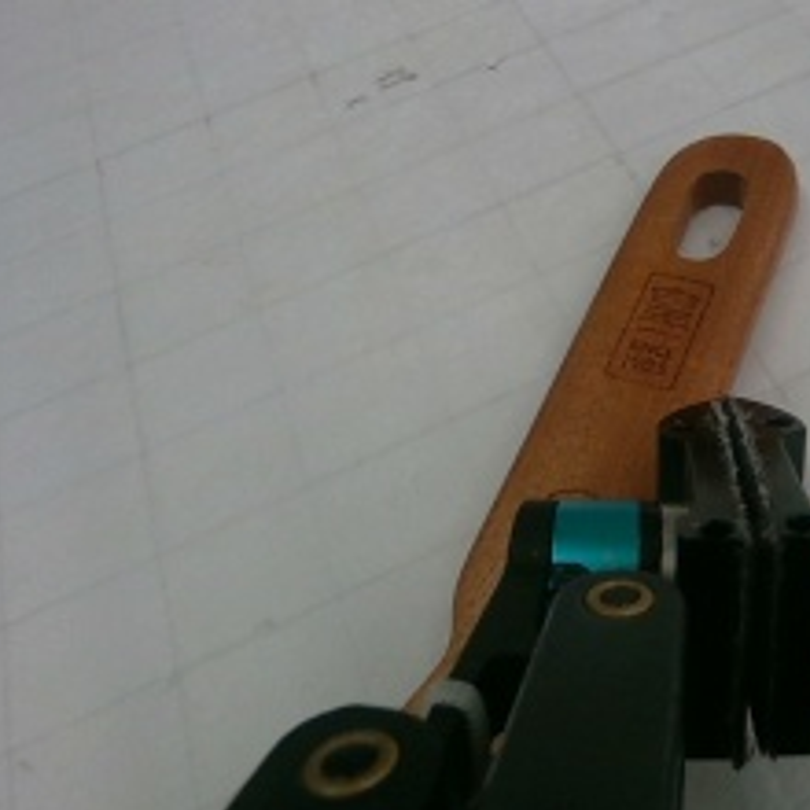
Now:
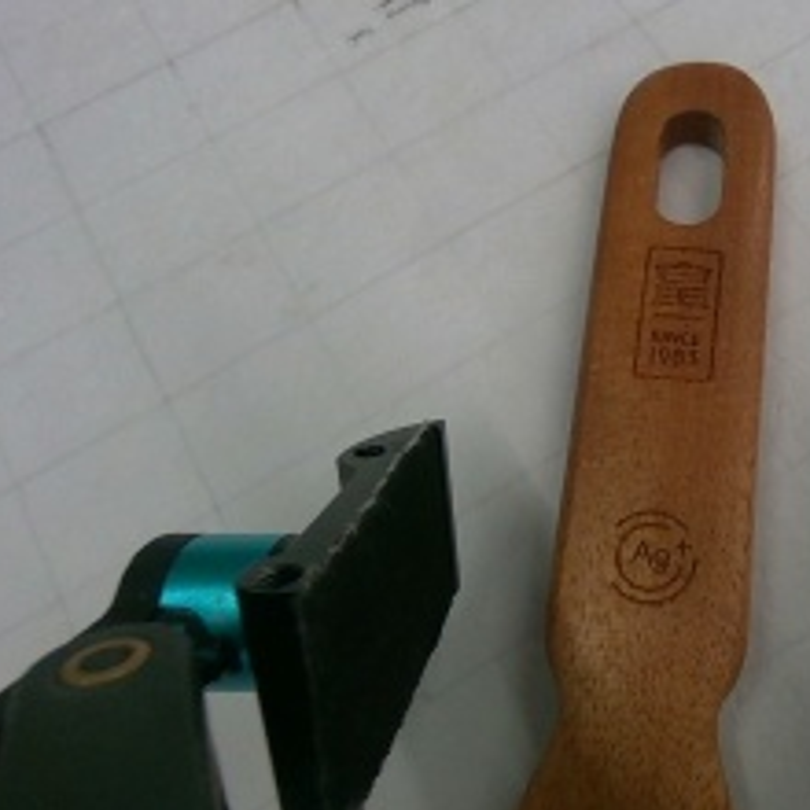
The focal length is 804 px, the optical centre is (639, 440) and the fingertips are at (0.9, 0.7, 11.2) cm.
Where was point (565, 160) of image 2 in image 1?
[495, 197]
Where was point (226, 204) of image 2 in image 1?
[218, 221]
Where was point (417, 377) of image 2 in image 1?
[331, 359]
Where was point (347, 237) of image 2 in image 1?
[305, 248]
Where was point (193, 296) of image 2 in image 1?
[173, 287]
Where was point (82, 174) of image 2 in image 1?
[118, 196]
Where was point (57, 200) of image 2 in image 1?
[93, 214]
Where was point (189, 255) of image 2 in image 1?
[179, 257]
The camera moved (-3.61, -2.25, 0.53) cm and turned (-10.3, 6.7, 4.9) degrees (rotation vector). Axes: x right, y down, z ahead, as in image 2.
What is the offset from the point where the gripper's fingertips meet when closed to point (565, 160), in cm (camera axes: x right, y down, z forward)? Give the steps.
Match in image 1: (495, 197)
Lens distortion: small
With the camera's turn undone = (495, 197) rotated by (10.3, -6.7, -4.9) degrees = (351, 37)
Shift in x = 351 - 565 = -214 px
Pixels from centre = 351 - 639 = -288 px
Depth = (focal length * move right - pixels from centre * move ahead) / shift = (804 * (-3.61) - (-288) * 0.53) / (-214) = (-2902.44 - (-152.64)) / (-214) = -2749.8 / (-214) = 12.8 cm
Right of the camera = (x - centre x) * depth / focal length = (565 - 639) * 12.8 / 804 = -1.2 cm
Down from the camera = (y - centre y) * depth / focal length = (160 - 440) * 12.8 / 804 = -4.5 cm
Offset = (right, down, depth) - fingertips = (-1.2, -4.5, 12.8) - (0.9, 0.7, 11.2) = (-2.1, -5.2, 1.6) cm
Between the fingers? no
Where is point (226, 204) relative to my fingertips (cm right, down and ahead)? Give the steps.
Match in image 1: (218, 221)
Lens distortion: small
With the camera's turn undone = (218, 221) rotated by (10.3, -6.7, -4.9) degrees = (28, 79)
Shift in x = 28 - 226 = -198 px
Pixels from centre = 28 - 639 = -611 px
Depth = (focal length * move right - pixels from centre * move ahead) / shift = (804 * (-3.61) - (-611) * 0.53) / (-198) = (-2902.44 - (-323.83)) / (-198) = -2578.61 / (-198) = 13.0 cm
Right of the camera = (x - centre x) * depth / focal length = (226 - 639) * 13.0 / 804 = -6.7 cm
Down from the camera = (y - centre y) * depth / focal length = (204 - 440) * 13.0 / 804 = -3.8 cm
Offset = (right, down, depth) - fingertips = (-6.7, -3.8, 13.0) - (0.9, 0.7, 11.2) = (-7.6, -4.5, 1.8) cm
Between the fingers? no
